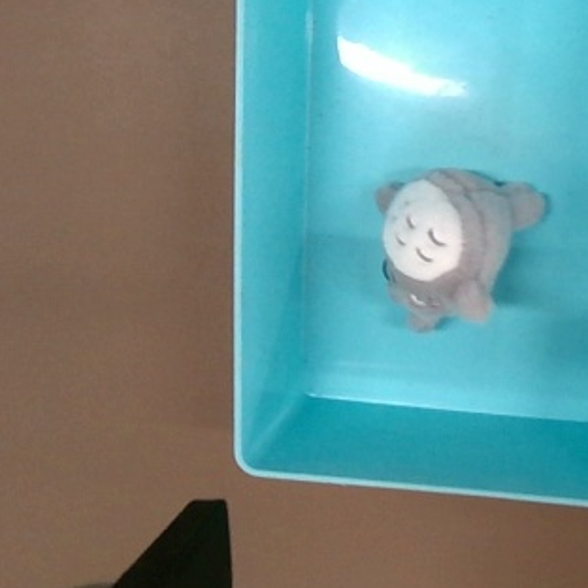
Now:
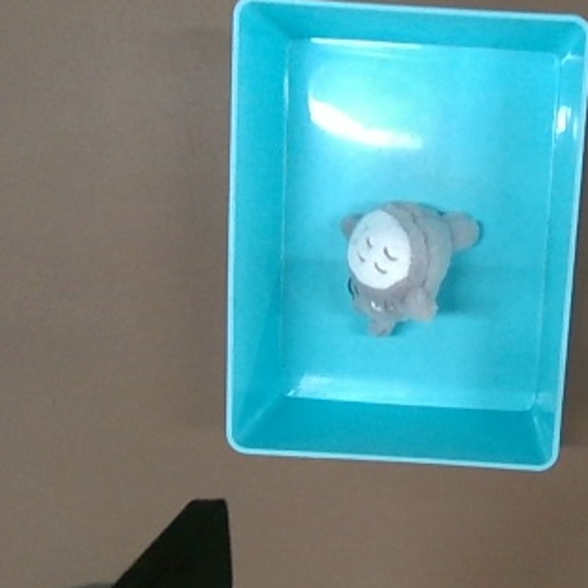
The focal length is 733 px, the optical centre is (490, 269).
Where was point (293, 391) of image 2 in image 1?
[316, 390]
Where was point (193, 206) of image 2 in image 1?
[198, 169]
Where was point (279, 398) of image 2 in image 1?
[300, 400]
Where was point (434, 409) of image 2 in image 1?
[484, 418]
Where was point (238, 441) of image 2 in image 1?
[249, 462]
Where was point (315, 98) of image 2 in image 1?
[345, 37]
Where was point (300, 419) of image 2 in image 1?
[324, 428]
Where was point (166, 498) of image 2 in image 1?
[173, 506]
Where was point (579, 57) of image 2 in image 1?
out of view
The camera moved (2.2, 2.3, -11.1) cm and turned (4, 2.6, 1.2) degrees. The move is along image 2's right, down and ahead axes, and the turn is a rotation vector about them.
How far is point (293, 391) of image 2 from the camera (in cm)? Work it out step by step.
Same point in image 1: (316, 390)
Lens distortion: small
With the camera's turn undone = (316, 390) rotated by (-4, -2.6, -1.2) degrees = (281, 449)
Parallax in y = 449 − 391 = 58 px
Pixels from centre = 449 − 269 = 180 px
Depth = (focal length × move down − pixels from centre × move ahead) / parallax = (733 × 2.3 − 180 × (-11.1)) / 58 = (1685.9 − (-1998)) / 58 = 3683.9 / 58 = 63.5 cm
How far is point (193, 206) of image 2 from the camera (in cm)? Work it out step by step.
Same point in image 1: (198, 169)
Lens distortion: small
With the camera's turn undone = (198, 169) rotated by (-4, -2.6, -1.2) degrees = (159, 226)
Parallax in x = 159 − 193 = -34 px
Pixels from centre = 159 − 490 = -331 px
Depth = (focal length × move right − pixels from centre × move ahead) / parallax = (733 × 2.2 − (-331) × (-11.1)) / (-34) = (1612.6 − 3674.1) / (-34) = -2061.5 / (-34) = 60.6 cm
